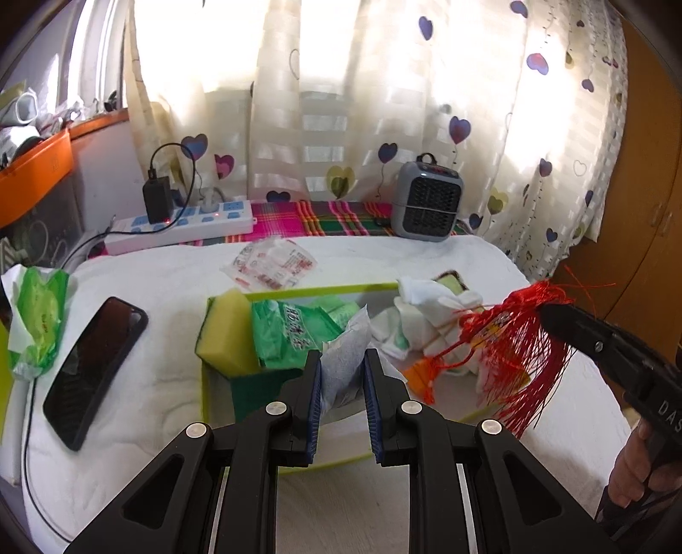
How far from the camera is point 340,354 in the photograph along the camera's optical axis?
11.3cm

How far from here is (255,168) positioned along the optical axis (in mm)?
404

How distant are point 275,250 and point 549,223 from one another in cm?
88.4

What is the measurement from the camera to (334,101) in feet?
1.21

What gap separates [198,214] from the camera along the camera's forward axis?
361 millimetres

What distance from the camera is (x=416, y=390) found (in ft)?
0.67

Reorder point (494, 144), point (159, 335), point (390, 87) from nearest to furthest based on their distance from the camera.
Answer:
point (159, 335)
point (390, 87)
point (494, 144)

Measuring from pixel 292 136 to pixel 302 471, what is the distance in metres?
0.45

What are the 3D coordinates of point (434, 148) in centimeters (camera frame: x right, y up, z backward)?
(20.0, 29.8, -47.5)

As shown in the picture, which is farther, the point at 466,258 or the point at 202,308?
the point at 466,258

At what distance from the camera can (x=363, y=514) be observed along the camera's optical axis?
13.3cm

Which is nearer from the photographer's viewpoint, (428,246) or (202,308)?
(202,308)

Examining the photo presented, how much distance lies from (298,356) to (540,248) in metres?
0.94

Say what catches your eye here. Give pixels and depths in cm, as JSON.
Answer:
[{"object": "lime-green tray", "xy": [298, 293], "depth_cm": 23.8}, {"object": "crumpled grey-white sachet", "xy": [343, 362], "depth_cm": 11.1}]

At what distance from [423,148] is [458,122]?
108mm

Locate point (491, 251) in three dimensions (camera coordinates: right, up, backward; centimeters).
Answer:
(29.2, 7.4, -44.4)

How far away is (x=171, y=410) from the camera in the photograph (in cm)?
16.2

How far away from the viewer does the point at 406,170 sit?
37.1 cm
